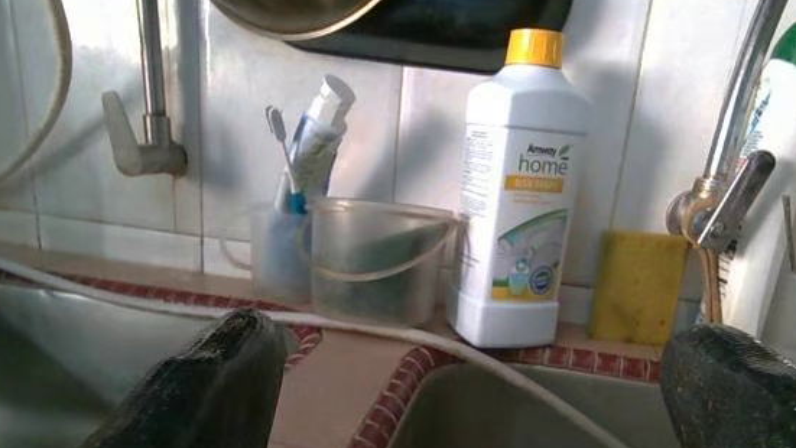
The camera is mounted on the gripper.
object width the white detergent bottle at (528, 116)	84 millimetres
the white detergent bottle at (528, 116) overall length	227 millimetres
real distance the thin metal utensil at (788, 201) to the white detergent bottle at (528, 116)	193 millimetres
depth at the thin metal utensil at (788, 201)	403 millimetres
